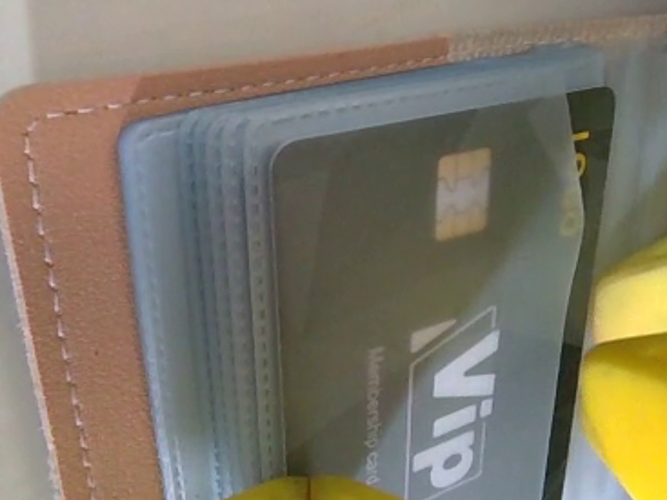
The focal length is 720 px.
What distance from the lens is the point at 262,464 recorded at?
0.280 ft

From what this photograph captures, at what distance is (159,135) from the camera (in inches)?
2.83

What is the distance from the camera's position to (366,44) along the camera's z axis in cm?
9.2

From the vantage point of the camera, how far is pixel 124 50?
0.250 feet

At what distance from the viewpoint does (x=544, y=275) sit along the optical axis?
104 mm

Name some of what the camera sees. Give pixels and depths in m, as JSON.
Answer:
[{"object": "card holder", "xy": [68, 322], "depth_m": 0.078}]

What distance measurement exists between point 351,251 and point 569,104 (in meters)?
0.038

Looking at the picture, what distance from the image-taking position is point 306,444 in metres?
0.088

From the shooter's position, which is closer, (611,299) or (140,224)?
(140,224)

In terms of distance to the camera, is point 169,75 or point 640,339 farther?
point 640,339

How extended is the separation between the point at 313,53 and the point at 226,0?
0.52 inches

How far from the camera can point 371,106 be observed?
7.9 cm

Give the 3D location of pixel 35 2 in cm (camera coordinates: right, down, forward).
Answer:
(-3.0, -2.5, 7.0)

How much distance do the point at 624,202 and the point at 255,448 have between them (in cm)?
6.9

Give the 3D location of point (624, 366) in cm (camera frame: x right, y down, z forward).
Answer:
(3.8, 1.5, 9.6)

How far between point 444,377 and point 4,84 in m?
0.065

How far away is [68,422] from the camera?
8.2cm
